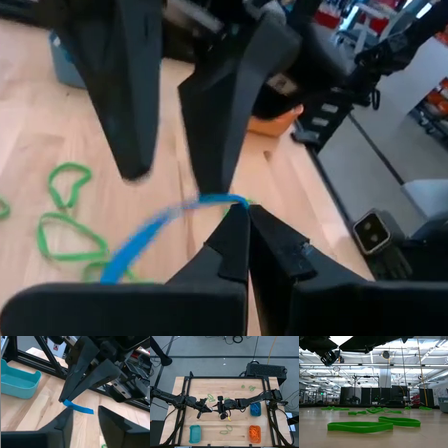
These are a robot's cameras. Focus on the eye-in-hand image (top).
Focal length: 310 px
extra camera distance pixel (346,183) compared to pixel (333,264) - 191.2 centimeters.
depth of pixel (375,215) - 38.9 centimeters.
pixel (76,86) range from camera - 44.9 centimeters.
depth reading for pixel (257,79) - 12.8 centimeters.
